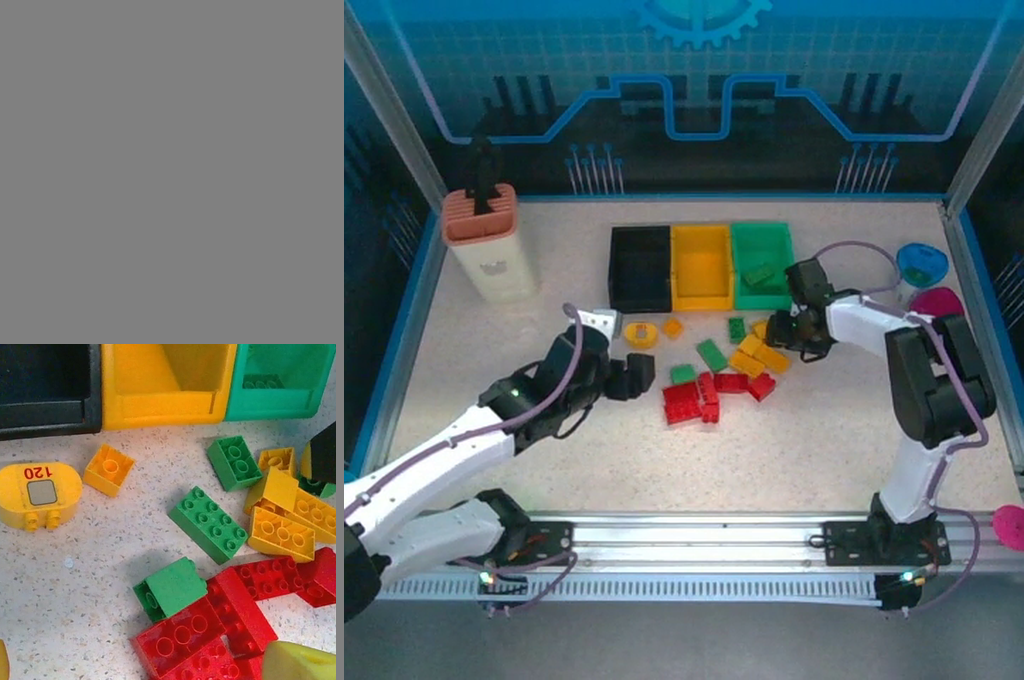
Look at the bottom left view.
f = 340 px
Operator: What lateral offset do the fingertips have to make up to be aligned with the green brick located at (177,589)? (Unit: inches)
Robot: 1.2 inches right
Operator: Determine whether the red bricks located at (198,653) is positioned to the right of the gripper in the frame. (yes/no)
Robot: yes
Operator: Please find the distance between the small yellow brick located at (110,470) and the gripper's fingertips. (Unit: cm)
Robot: 20.8 centimeters
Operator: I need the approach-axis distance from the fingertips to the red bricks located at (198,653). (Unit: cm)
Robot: 10.7 centimeters
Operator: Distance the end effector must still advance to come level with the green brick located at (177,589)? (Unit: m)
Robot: 0.128 meters
